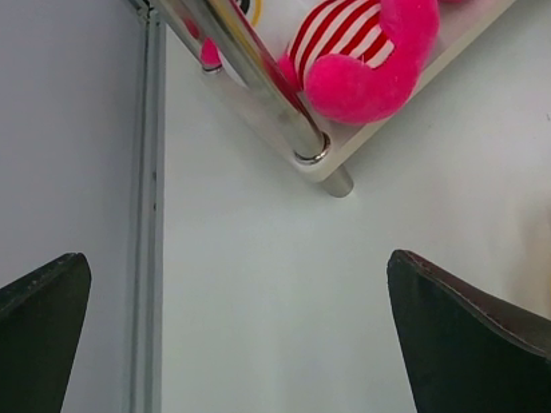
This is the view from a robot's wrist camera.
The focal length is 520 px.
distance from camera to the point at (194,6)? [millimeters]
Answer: Roughly 276 mm.
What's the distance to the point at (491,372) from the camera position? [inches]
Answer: Close to 3.6 in.
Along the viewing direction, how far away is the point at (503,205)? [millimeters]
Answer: Its depth is about 391 mm.
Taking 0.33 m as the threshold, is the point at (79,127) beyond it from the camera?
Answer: yes
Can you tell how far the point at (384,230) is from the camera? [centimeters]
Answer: The camera is 42.1 cm from the point at (384,230).
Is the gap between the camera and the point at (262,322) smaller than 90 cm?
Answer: yes
